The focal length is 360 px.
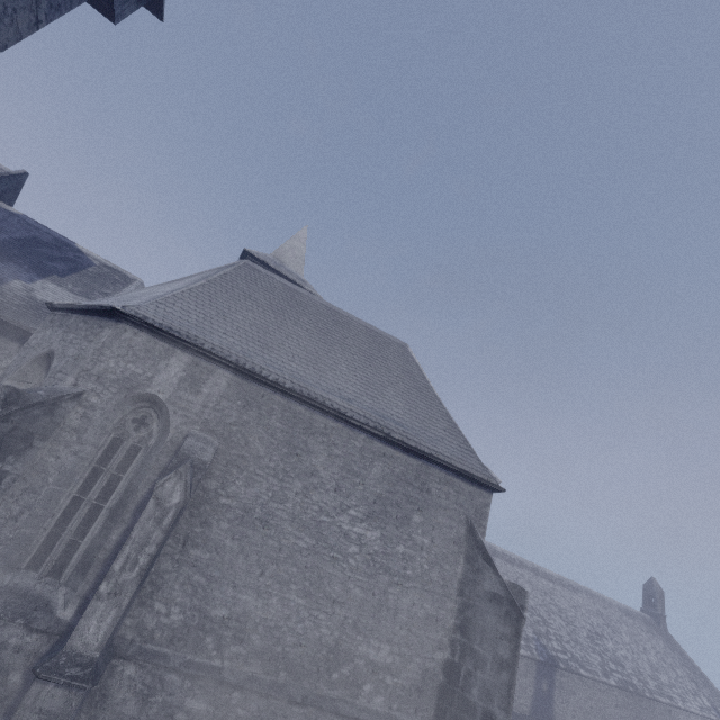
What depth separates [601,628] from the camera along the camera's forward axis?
30.9 meters

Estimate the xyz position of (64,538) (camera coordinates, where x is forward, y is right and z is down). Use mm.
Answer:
(6594, -5409, 3266)

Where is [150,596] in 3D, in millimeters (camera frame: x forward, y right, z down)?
(6516, -3797, 4286)

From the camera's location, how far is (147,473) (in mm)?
7113

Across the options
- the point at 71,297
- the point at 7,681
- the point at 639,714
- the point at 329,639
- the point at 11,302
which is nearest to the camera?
the point at 7,681

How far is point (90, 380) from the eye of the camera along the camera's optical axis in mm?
7301

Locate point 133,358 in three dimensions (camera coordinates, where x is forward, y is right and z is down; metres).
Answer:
(7.70, -4.85, -0.04)

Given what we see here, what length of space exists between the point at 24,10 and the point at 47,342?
6489mm

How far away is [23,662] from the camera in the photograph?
5.62 m

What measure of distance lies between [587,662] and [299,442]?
1238 inches

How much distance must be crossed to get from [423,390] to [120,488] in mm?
8423

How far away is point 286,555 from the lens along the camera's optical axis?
7453 mm

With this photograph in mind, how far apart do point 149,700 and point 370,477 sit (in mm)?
5369

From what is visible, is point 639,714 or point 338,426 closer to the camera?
point 338,426

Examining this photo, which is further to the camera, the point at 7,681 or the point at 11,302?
the point at 11,302

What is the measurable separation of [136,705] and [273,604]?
2446mm

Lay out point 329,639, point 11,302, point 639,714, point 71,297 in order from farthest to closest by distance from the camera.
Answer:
point 639,714 > point 71,297 > point 11,302 > point 329,639

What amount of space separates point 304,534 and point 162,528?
287 cm

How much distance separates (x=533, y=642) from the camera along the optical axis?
2366cm

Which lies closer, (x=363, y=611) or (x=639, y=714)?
(x=363, y=611)

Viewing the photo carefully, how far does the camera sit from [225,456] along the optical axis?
7676 millimetres

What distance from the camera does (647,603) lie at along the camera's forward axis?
40312 mm

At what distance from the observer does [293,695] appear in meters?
6.65
